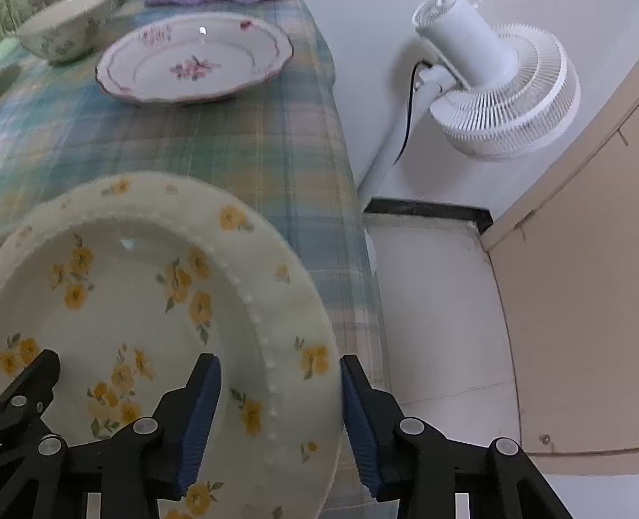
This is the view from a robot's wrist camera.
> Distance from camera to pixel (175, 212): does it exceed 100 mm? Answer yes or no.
Yes.
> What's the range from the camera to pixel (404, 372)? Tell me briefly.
The depth is 920 mm.
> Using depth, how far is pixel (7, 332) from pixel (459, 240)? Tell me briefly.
That's roughly 1266 mm.
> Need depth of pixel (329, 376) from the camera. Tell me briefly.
104 mm, roughly.
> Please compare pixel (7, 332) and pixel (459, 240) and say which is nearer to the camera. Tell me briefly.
Pixel (7, 332), I think.
